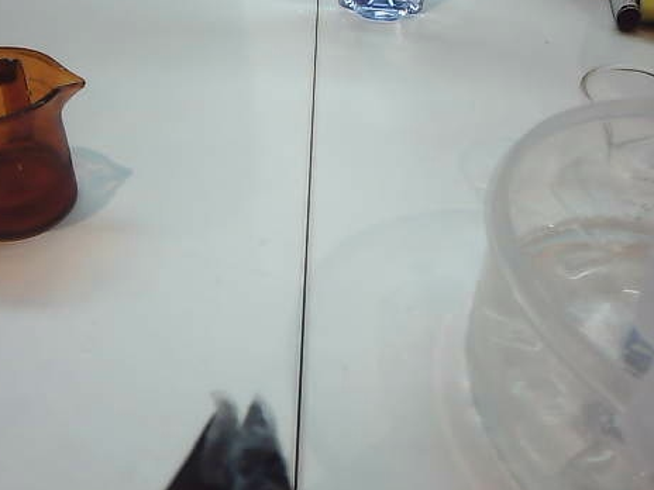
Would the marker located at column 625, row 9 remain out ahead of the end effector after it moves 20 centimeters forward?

Yes

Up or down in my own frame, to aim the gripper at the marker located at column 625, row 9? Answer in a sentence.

It's down.

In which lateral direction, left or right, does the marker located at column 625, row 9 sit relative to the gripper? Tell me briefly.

The marker located at column 625, row 9? right.

